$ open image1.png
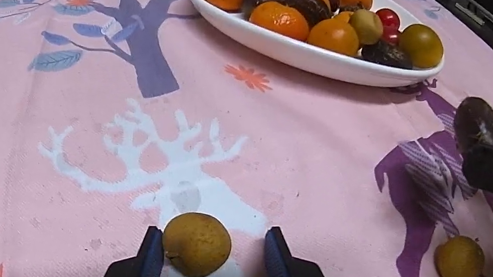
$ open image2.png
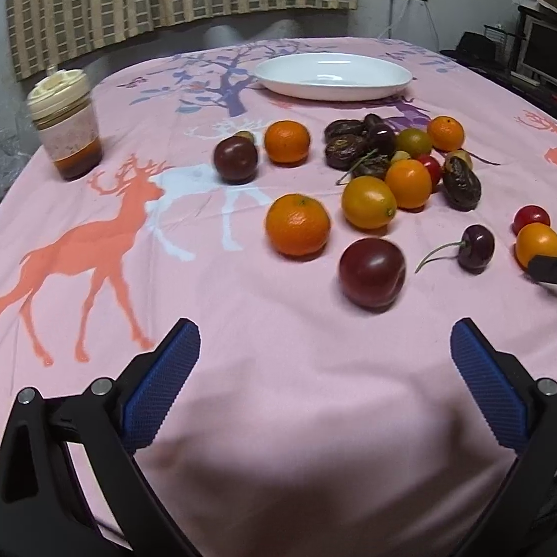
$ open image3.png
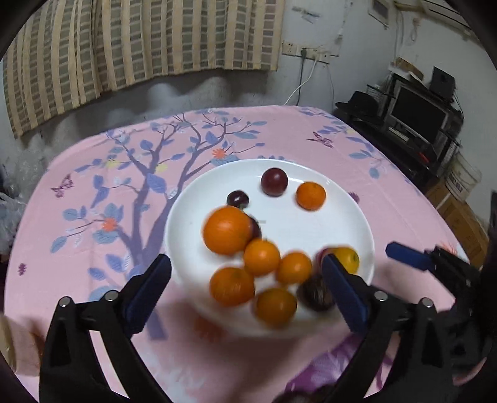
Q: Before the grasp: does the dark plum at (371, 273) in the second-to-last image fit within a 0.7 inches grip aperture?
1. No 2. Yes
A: 1. No
